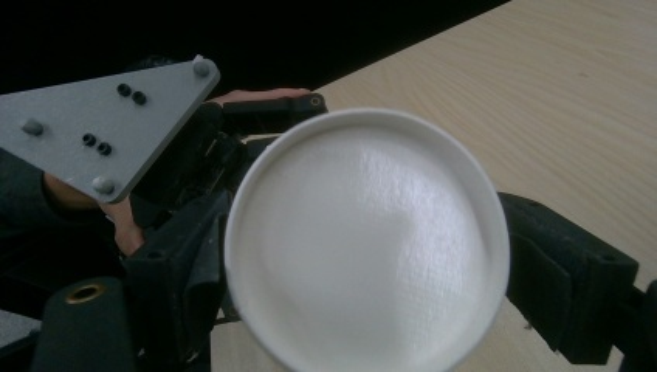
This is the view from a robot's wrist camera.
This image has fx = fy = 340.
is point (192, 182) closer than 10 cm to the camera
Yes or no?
no
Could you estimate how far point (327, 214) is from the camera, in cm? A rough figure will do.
~8 cm
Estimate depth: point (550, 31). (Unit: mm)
~371 mm
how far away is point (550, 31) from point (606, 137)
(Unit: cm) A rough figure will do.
~18 cm
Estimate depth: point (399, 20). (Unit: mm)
~495 mm
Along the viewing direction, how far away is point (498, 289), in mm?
~70 mm
